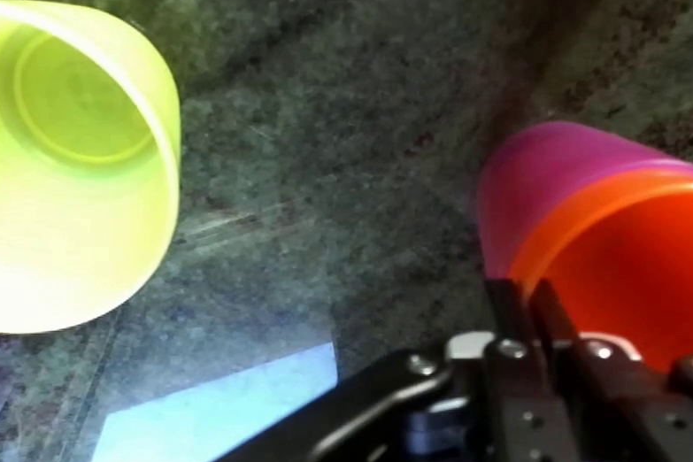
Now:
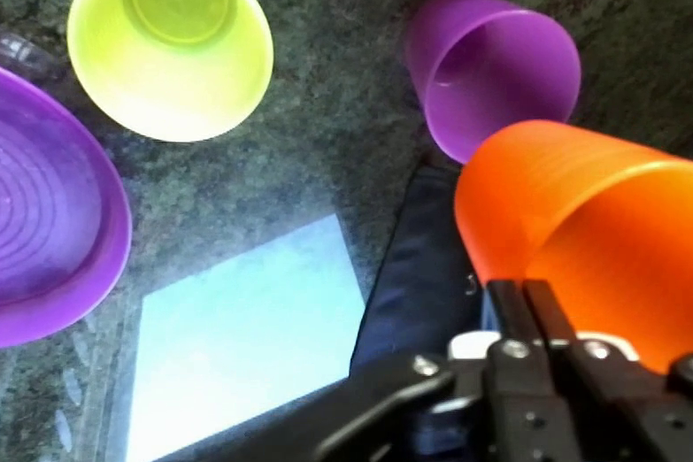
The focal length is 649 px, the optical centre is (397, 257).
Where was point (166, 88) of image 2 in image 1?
[28, 229]
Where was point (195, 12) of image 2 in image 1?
[109, 120]
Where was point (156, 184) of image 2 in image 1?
[35, 356]
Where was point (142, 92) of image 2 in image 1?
out of view
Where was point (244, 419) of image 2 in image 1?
out of view
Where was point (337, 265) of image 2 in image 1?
out of view
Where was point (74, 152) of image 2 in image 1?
out of view
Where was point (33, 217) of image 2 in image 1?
out of view
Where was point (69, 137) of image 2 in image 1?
out of view
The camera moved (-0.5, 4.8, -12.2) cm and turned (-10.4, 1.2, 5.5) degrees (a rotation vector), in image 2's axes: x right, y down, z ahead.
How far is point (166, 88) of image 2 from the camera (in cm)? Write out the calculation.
Match in image 1: (28, 229)
Lens distortion: small
Corrected for the turn = (28, 229) rotated by (10.4, -1.2, -5.5) degrees = (-5, 146)
Shift in x = -5 − 166 = -171 px
Pixels from centre = -5 − 397 = -402 px
Depth = (focal length × move right − pixels from centre × move ahead) / shift = (649 × (-0.5) − (-402) × (-12.2)) / (-171) = (-324.5 − 4904.4) / (-171) = -5228.9 / (-171) = 30.6 cm
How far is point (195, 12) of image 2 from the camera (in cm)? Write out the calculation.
Match in image 1: (109, 120)
Lens distortion: small
Corrected for the turn = (109, 120) rotated by (10.4, -1.2, -5.5) degrees = (58, 20)
Shift in x = 58 − 195 = -137 px
Pixels from centre = 58 − 397 = -339 px
Depth = (focal length × move right − pixels from centre × move ahead) / shift = (649 × (-0.5) − (-339) × (-12.2)) / (-137) = (-324.5 − 4135.8) / (-137) = -4460.3 / (-137) = 32.6 cm
